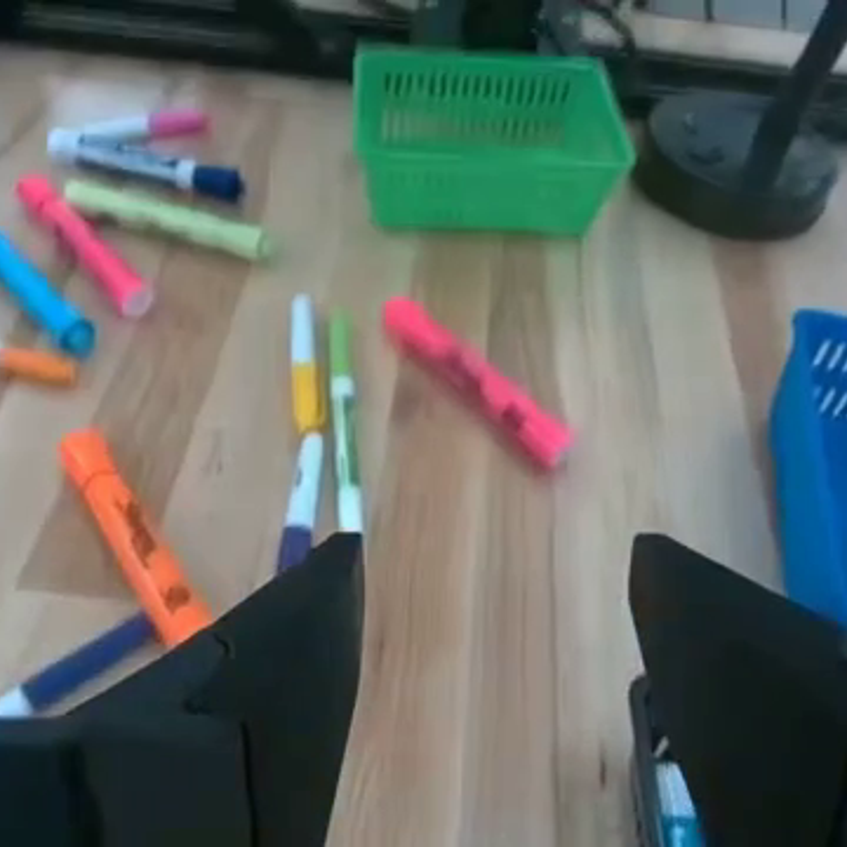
For the red marker at [419, 337], the stationary target, which direction must the blue-capped marker at [50, 309] be moved horizontally in the image? Right.
If we want the gripper farther from the green marker at [342, 384], do we nudge it right or left? Right.
